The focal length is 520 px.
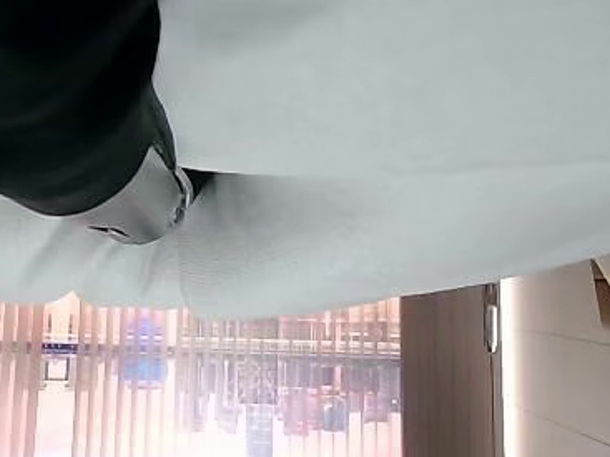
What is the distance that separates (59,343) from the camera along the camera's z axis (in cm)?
139.7

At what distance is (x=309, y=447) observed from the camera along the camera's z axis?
5.204 feet

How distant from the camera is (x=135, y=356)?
1451 millimetres

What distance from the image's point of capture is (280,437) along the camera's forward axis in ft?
5.123

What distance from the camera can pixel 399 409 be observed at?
1.677 meters
